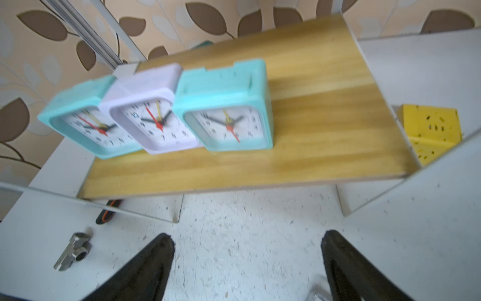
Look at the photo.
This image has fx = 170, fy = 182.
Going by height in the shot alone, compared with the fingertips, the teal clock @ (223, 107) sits higher.
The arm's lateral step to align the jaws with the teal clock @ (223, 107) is 1.4 centimeters to the left.
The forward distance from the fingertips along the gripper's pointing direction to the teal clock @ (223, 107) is 4.1 centimeters.
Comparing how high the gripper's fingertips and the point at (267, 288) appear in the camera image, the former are higher.
